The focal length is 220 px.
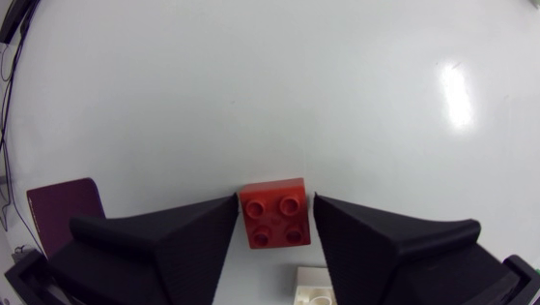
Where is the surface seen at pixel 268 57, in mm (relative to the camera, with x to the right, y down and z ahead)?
(-1, -53, 114)

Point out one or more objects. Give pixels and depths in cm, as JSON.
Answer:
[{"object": "red brick", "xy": [276, 217], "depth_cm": 10.0}, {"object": "white brick", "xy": [315, 294], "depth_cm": 10.2}]

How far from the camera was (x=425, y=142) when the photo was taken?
10.7 centimetres

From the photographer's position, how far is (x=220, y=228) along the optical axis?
0.09m

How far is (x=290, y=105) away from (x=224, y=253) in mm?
82

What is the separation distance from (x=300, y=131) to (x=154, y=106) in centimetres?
9.4

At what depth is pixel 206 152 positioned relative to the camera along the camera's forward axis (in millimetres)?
124

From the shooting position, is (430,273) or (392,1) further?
(392,1)

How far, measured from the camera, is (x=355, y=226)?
0.205ft

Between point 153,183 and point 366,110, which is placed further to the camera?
point 153,183

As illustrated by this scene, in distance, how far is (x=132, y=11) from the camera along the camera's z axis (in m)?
0.12

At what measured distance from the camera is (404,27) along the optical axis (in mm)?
101

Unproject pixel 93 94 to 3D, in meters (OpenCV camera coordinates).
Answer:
(-0.148, -0.046, 0.134)

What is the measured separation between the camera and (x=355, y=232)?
6.2 cm

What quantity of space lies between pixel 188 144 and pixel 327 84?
8.7cm

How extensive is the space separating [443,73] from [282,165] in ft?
0.39

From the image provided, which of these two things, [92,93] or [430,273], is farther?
[92,93]

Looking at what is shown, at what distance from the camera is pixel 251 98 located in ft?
0.39
